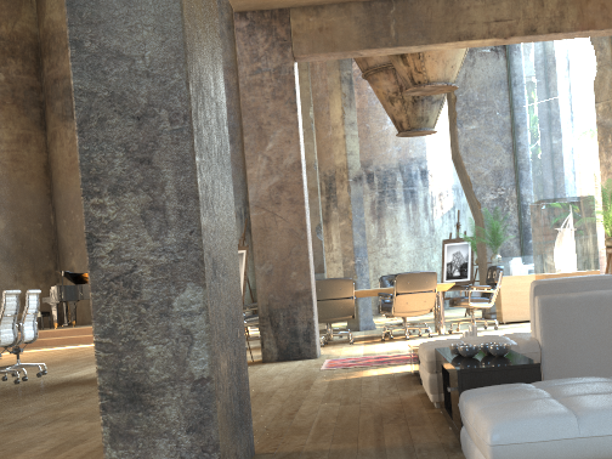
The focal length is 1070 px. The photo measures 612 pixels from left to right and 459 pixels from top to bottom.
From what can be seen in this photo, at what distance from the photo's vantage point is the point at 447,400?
5.69m

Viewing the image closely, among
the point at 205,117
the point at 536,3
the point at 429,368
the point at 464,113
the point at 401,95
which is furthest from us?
the point at 401,95

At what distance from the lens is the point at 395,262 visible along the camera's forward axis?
25.1 meters

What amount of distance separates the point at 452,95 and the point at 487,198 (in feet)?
6.29

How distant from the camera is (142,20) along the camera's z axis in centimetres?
412

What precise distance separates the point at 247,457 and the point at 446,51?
39.6ft

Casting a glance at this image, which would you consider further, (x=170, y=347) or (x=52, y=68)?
(x=52, y=68)

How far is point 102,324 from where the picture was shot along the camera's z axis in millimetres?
4067

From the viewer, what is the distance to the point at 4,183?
26.3 m

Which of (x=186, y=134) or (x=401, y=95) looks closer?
(x=186, y=134)

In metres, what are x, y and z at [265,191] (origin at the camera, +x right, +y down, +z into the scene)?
(-0.44, -0.41, 11.80)

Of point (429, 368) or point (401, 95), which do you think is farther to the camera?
point (401, 95)

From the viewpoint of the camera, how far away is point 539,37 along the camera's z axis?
464 inches

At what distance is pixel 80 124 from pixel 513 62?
24722 millimetres

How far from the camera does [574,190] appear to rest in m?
28.4

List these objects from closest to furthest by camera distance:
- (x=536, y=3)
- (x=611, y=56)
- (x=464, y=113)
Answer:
1. (x=536, y=3)
2. (x=611, y=56)
3. (x=464, y=113)

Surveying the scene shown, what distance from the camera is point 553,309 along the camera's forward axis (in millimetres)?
6270

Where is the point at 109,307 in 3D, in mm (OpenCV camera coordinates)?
(-743, 300, 4070)

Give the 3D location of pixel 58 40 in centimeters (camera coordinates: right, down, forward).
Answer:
(-594, -452, 2640)

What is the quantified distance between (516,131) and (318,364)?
56.2 feet

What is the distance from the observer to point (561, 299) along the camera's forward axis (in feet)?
20.6

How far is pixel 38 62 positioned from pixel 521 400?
2575cm

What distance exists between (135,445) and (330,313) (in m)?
9.89
